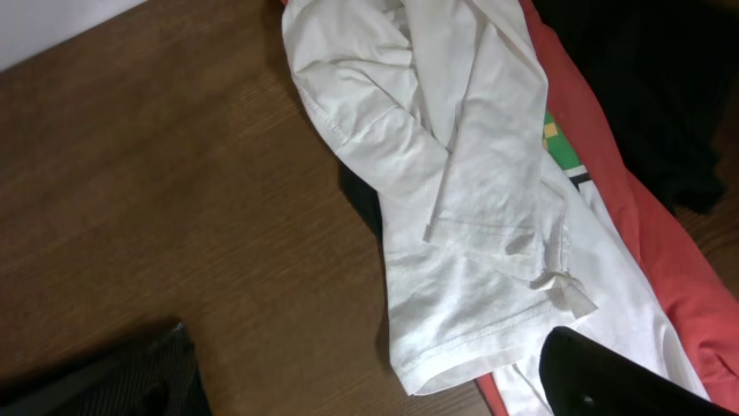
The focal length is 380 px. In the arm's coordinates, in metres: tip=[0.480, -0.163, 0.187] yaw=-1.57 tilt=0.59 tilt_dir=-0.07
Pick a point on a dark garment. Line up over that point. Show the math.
Dark garment: pixel (652, 47)
Going straight down, the gripper lands at: (355, 291)
Error right in the image ≈ 0.241 m
Error up in the image ≈ 0.197 m
Image right, in the arm's axes = (cos(yaw), sin(yaw)) = (cos(-1.57), sin(-1.57)) = (0.001, -1.000)
Image up, in the arm's axes = (-sin(yaw), cos(yaw)) = (1.000, 0.001)
Move = error right × image right + error up × image up = 0.241 × (0.001, -1.000) + 0.197 × (1.000, 0.001) = (0.197, -0.241) m
Goal = tip + move = (0.480, -0.163) + (0.197, -0.241) = (0.677, -0.404) m
Length of the move = √(0.197² + (-0.241)²) = 0.311 m
Lined up before the move (within 0.02 m)? 0.311 ≥ 0.02, so no
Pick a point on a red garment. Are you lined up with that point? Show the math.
Red garment: pixel (699, 304)
Going straight down, the gripper lands at: (355, 291)
Error right in the image ≈ 0.244 m
Error up in the image ≈ -0.006 m
Image right, in the arm's axes = (cos(yaw), sin(yaw)) = (cos(-1.57), sin(-1.57)) = (0.001, -1.000)
Image up, in the arm's axes = (-sin(yaw), cos(yaw)) = (1.000, 0.001)
Move = error right × image right + error up × image up = 0.244 × (0.001, -1.000) + (-0.006) × (1.000, 0.001) = (-0.006, -0.244) m
Goal = tip + move = (0.480, -0.163) + (-0.006, -0.244) = (0.474, -0.407) m
Length of the move = √((-0.006)² + (-0.244)²) = 0.244 m
Lined up (within 0.02 m)? 0.244 ≥ 0.02, so no
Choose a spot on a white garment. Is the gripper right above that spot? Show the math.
White garment: pixel (419, 79)
Going straight down, the gripper lands at: (355, 291)
Error right in the image ≈ 0.044 m
Error up in the image ≈ 0.153 m
Image right, in the arm's axes = (cos(yaw), sin(yaw)) = (cos(-1.57), sin(-1.57)) = (0.001, -1.000)
Image up, in the arm's axes = (-sin(yaw), cos(yaw)) = (1.000, 0.001)
Move = error right × image right + error up × image up = 0.044 × (0.001, -1.000) + 0.153 × (1.000, 0.001) = (0.153, -0.044) m
Goal = tip + move = (0.480, -0.163) + (0.153, -0.044) = (0.633, -0.207) m
Length of the move = √(0.153² + (-0.044)²) = 0.159 m
Lined up (within 0.02 m)? 0.159 ≥ 0.02, so no
